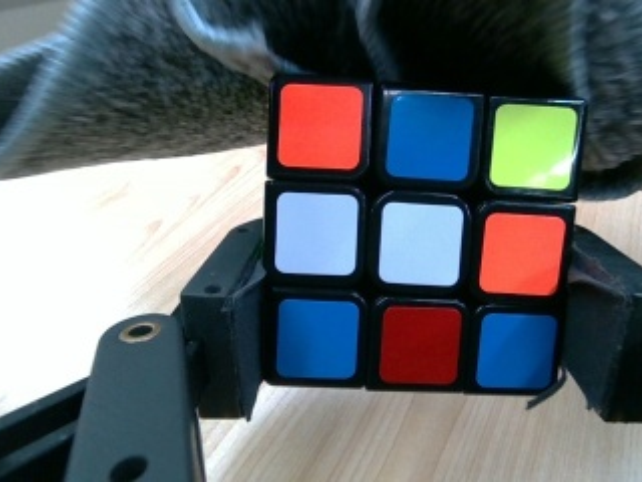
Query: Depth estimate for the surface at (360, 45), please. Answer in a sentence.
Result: It's about 107mm away.
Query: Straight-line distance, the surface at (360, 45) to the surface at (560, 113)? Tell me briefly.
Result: Approximately 52mm.
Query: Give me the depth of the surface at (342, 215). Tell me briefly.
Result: About 84mm.
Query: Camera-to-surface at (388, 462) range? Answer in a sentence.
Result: The camera is 178mm from the surface at (388, 462).
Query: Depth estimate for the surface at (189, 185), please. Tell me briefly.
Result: Estimated at 357mm.
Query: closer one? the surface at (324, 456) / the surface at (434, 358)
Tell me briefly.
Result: Looks like the surface at (434, 358).
